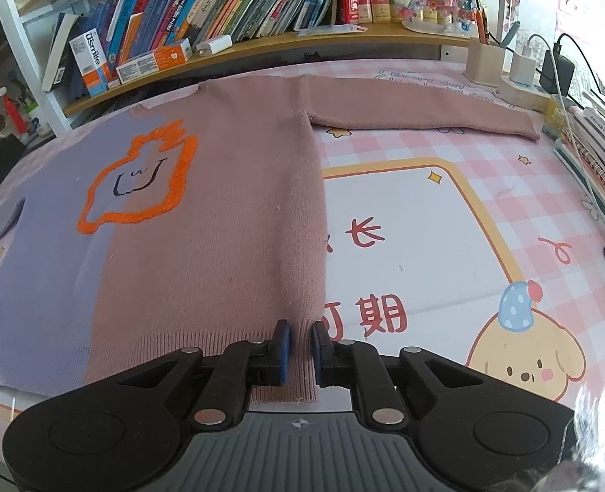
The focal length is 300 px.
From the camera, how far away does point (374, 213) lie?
0.221 m

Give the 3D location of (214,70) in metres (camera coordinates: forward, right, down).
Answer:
(0.608, -0.204, -0.415)

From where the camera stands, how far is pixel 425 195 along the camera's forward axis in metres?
0.227

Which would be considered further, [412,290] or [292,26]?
[292,26]

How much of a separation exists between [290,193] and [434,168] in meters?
0.132

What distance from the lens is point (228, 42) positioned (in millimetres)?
453

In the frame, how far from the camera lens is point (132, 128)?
36.4 centimetres

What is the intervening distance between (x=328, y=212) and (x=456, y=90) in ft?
1.018

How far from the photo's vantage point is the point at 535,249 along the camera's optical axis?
0.602 feet

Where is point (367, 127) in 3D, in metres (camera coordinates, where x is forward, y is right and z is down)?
(0.292, 0.068, -0.123)

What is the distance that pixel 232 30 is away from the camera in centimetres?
46.0

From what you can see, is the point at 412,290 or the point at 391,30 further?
the point at 391,30

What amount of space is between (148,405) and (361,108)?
335 millimetres

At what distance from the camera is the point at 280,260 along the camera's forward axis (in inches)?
7.55

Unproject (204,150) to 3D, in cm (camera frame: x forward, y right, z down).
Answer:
(29.1, -10.1, -9.9)

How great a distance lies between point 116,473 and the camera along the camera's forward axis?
0.034 metres

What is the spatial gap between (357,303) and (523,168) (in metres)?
0.231

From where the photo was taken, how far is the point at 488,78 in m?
0.355

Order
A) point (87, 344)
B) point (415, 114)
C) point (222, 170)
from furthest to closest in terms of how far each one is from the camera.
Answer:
1. point (415, 114)
2. point (222, 170)
3. point (87, 344)

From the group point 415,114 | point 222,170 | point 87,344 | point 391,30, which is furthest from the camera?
point 391,30

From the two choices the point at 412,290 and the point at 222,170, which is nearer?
the point at 412,290

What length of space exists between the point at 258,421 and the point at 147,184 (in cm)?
27.8

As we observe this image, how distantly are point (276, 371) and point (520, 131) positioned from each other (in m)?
0.369
